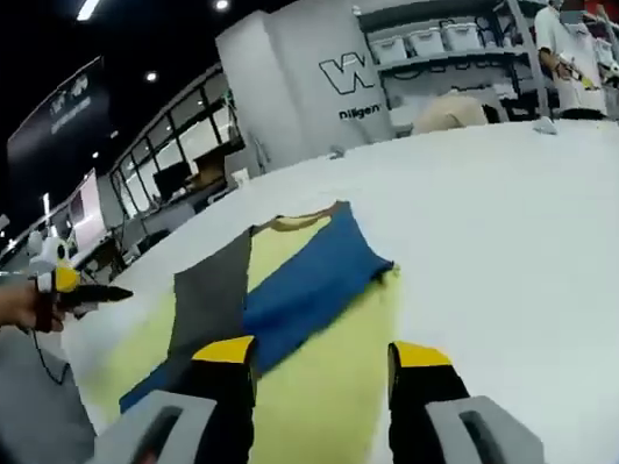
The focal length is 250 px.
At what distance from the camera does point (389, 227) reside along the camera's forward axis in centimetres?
32.9

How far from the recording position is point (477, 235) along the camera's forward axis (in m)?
0.245

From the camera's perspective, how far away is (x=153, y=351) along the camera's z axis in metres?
0.197

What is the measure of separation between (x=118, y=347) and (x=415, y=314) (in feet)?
1.085

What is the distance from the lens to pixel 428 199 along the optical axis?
38.3cm

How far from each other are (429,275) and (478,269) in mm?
52

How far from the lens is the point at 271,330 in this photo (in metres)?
0.201

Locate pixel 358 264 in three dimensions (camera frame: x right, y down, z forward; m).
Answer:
(0.051, 0.034, 0.250)

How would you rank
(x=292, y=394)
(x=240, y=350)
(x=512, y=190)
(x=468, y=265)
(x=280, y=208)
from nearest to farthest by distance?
1. (x=240, y=350)
2. (x=292, y=394)
3. (x=468, y=265)
4. (x=512, y=190)
5. (x=280, y=208)

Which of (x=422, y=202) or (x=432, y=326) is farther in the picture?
(x=422, y=202)

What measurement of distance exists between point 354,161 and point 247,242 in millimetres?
646

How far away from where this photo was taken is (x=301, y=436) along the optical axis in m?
0.107

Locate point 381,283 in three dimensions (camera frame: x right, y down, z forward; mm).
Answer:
(68, 49, 225)

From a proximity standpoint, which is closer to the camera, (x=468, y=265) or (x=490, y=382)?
(x=490, y=382)

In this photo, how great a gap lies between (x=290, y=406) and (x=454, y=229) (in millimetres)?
271

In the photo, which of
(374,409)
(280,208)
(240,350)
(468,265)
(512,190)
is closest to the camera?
(240,350)

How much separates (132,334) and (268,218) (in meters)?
0.349

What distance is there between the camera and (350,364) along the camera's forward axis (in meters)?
0.151

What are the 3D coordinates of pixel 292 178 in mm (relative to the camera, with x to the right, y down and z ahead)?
(-62, -196, 885)

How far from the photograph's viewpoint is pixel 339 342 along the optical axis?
17.3cm

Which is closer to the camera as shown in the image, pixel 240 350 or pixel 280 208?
pixel 240 350

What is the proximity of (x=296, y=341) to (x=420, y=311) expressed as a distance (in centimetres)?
10.4

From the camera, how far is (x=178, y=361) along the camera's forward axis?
0.182 meters
